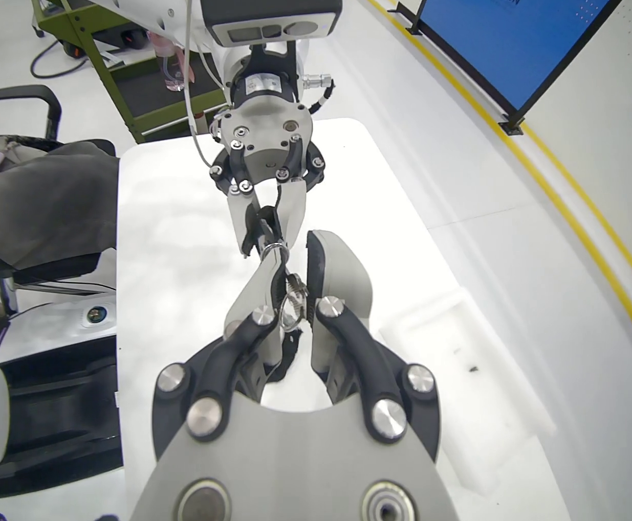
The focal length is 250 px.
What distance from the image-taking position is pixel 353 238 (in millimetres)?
488

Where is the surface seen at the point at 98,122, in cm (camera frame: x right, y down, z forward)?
(-126.0, -79.6, 125.7)

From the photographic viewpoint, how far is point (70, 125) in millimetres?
1215

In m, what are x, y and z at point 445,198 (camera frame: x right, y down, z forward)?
(0.740, -0.356, 1.394)

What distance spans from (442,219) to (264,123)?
1.354 metres

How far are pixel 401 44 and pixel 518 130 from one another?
1.370 metres

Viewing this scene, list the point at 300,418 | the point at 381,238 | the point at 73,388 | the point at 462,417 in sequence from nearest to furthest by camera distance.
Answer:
the point at 300,418, the point at 462,417, the point at 381,238, the point at 73,388

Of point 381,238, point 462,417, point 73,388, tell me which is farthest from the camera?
point 73,388

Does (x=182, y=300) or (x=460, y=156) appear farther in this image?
(x=460, y=156)

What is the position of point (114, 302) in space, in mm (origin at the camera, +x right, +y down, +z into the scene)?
(-527, 111, 607)

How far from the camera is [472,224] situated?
1.350m

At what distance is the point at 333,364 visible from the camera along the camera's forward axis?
88mm

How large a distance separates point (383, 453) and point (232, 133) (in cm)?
21.1

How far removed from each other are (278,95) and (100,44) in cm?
235.1

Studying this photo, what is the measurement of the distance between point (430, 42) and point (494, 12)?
0.749 meters

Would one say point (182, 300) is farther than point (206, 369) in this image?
Yes

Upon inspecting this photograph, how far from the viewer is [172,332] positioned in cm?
37.4

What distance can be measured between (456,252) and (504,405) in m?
0.998

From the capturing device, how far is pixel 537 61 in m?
1.487

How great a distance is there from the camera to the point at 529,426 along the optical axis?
37.6cm

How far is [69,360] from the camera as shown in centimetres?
57.2

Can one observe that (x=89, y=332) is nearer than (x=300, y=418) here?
No

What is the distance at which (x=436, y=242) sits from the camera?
4.126 feet
